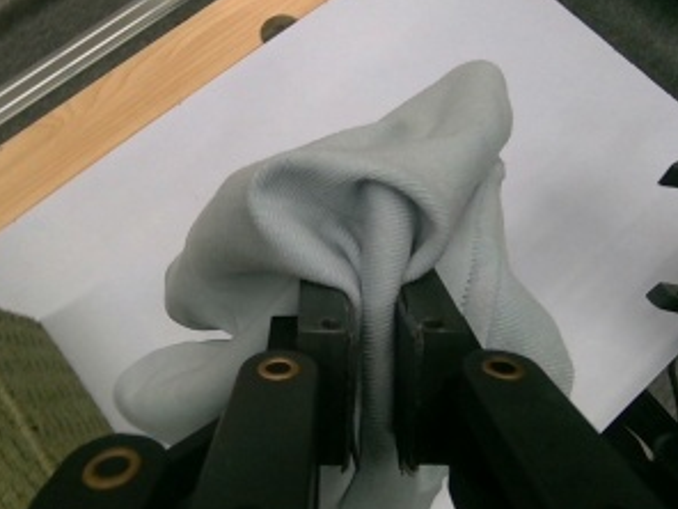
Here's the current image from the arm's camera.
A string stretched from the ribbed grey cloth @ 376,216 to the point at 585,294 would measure 43.5 cm.
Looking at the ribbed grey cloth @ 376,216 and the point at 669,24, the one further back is the point at 669,24.
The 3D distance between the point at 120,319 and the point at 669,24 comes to 162.9 cm.
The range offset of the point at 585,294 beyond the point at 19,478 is 7.5 cm.
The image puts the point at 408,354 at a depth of 8.2 cm.
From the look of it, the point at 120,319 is 43.8 cm from the camera.
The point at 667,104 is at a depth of 52.5 cm.
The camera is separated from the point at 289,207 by 9.4 cm.
